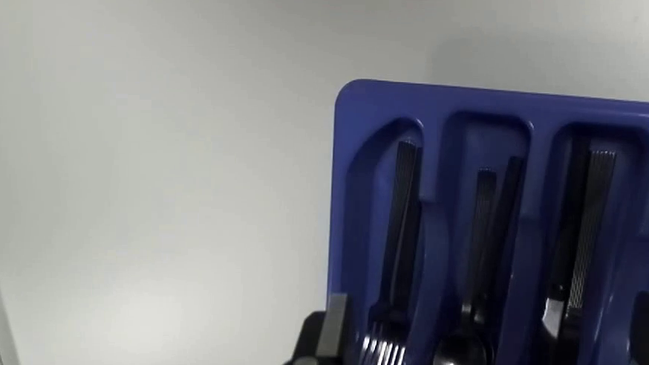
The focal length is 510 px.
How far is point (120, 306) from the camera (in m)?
0.56
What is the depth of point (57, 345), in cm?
63.1
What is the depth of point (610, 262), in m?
0.34
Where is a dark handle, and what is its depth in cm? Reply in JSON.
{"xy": [485, 177], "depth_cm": 36.6}
